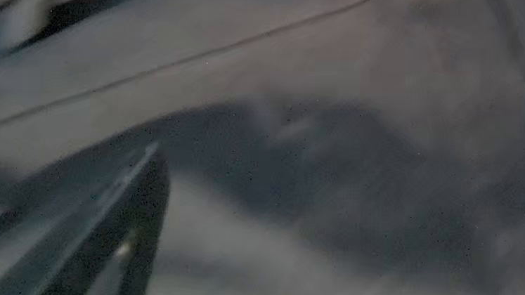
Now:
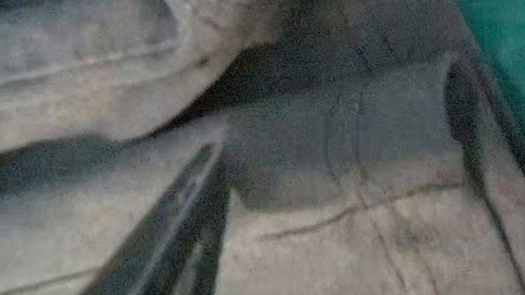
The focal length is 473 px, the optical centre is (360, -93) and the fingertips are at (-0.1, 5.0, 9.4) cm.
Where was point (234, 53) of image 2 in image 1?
out of view
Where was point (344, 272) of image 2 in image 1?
[378, 47]
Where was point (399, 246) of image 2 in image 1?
[421, 19]
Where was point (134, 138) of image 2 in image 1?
out of view
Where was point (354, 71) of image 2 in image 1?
out of view
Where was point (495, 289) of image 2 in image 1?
[496, 52]
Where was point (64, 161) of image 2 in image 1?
out of view
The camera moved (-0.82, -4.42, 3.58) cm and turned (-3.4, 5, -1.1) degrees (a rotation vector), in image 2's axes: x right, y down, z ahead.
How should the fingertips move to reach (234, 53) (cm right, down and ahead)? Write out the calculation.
Match in image 1: out of view, so can't triangulate
Estimated depth ≈ 9.9 cm
Right of the camera ≈ -2.6 cm
Down from the camera ≈ 2.9 cm
Offset = (right, down, depth) − fingertips = (-2.6, 2.9, 9.9) − (-0.1, 5.0, 9.4) = (-2.5, -2.1, 0.5) cm
Is that point where the fingertips would close? maybe
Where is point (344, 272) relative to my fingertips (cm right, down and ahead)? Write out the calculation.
Match in image 1: (378, 47)
Lens distortion: small
Without the rotation = (378, 47) rotated by (3.4, -5, 1.1) degrees = (334, 17)
Shift in y = 17 − 272 = -255 px
Pixels from centre = 17 − (-93) = 110 px
Depth = (focal length × move down − pixels from centre × move ahead) ÷ shift = (473 × (-4.42) − 110 × 3.58) ÷ (-255) = (-2090.66 − 393.8) ÷ (-255) = -2484.46 ÷ (-255) = 9.7 cm
Right of the camera ≈ -0.3 cm
Down from the camera ≈ 7.1 cm
Offset = (right, down, depth) − fingertips = (-0.3, 7.1, 9.7) − (-0.1, 5.0, 9.4) = (-0.2, 2.1, 0.3) cm
Is that point where the fingertips would close? no
